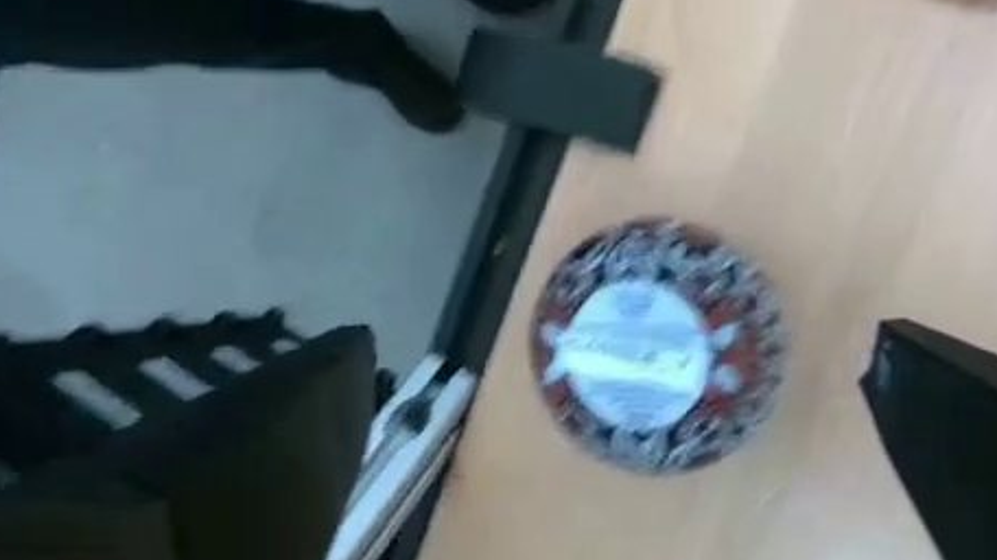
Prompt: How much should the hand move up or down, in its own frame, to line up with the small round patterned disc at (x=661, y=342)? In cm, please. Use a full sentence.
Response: The gripper's vertical error to the small round patterned disc at (x=661, y=342), expressed in its own frame, is 2.4 cm down.

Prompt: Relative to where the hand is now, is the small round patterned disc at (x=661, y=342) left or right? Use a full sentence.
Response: To bring the tool in line with the small round patterned disc at (x=661, y=342), nudge it right.

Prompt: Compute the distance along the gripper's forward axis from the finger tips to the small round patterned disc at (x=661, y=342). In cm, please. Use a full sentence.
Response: For the fingertips to be even with the small round patterned disc at (x=661, y=342), the arm must advance 4.3 cm.

